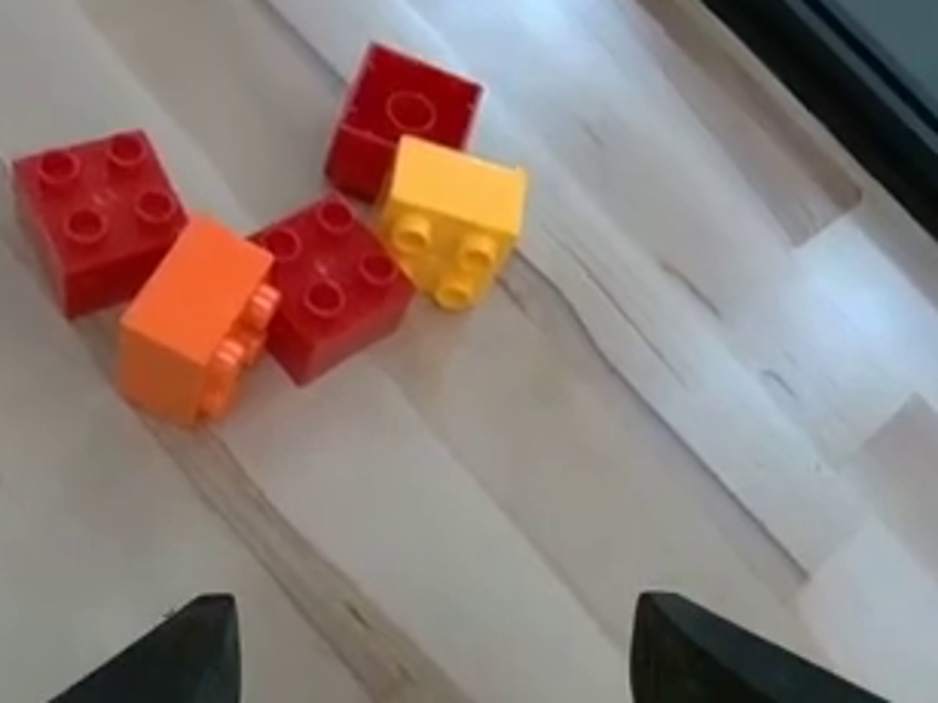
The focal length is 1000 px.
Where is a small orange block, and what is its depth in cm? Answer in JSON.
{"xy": [203, 310], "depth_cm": 20.3}
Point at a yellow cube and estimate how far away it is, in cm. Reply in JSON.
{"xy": [453, 194], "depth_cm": 23.1}
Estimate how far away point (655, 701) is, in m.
0.10
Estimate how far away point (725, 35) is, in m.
0.33
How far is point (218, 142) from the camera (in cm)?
26.0
